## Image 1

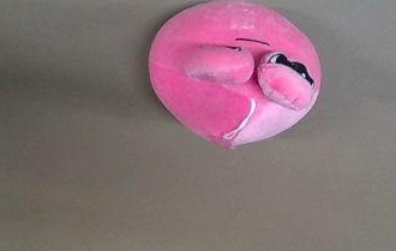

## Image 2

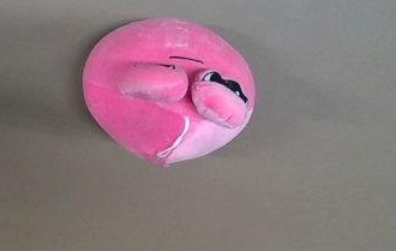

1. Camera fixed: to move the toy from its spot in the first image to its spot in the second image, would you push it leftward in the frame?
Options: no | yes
yes
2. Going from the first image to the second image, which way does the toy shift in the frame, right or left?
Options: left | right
left
